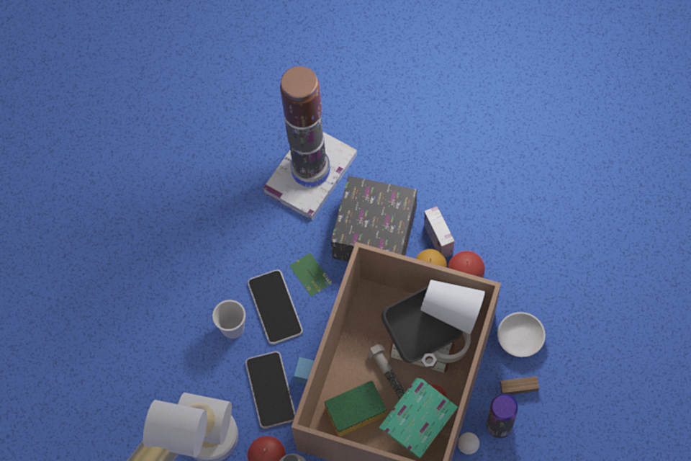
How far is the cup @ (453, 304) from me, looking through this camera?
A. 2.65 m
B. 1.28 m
A.
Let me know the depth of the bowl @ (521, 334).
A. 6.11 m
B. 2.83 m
B.
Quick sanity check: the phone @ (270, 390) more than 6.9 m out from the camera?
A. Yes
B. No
B.
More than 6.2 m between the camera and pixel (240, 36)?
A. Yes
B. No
B.
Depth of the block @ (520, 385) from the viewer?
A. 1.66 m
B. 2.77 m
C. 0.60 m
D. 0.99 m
B.
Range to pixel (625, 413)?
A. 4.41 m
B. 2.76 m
B.
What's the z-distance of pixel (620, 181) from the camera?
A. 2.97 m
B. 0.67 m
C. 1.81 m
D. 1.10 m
A.
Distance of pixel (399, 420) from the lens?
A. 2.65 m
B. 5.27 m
A.
